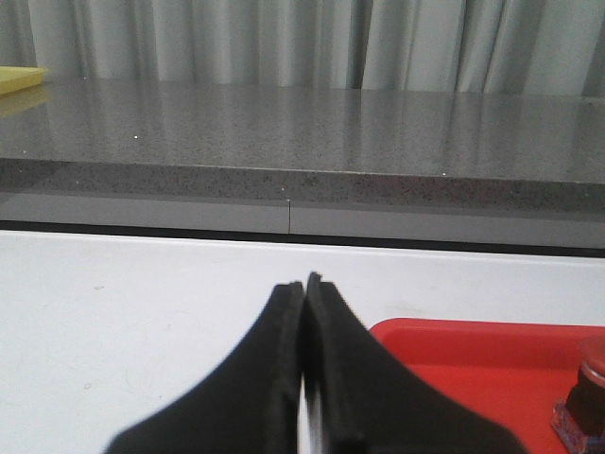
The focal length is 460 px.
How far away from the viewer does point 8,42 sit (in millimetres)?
1148

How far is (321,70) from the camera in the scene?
44.76 inches

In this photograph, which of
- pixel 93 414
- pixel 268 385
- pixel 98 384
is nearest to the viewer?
pixel 268 385

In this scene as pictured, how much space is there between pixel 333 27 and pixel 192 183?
27.35 inches

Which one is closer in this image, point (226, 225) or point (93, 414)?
point (93, 414)

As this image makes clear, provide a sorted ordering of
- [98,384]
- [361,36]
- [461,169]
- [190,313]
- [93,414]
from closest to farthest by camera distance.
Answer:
[93,414], [98,384], [190,313], [461,169], [361,36]

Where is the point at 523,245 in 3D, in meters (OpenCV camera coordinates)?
(0.266, 0.048, 0.564)

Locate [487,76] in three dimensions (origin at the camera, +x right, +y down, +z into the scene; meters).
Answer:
(0.432, -0.304, 1.095)

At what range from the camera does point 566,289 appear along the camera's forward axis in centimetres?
49.0

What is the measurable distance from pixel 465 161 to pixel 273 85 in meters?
0.680

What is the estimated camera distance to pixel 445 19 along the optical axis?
3.428ft

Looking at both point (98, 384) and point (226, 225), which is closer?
point (98, 384)

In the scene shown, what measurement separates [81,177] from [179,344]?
0.886ft

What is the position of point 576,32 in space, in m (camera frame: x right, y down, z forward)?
(0.622, -0.395, 1.065)

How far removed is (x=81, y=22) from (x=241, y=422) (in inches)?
50.43

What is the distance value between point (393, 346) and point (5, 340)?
328mm

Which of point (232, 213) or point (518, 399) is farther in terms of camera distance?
point (232, 213)

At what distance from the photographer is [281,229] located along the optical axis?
57.5cm

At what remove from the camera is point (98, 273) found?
49.9 centimetres

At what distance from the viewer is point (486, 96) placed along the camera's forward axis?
3.441ft

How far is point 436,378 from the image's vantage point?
1.199 feet

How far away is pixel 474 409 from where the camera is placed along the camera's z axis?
339mm

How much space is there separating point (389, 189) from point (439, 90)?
66.1 cm
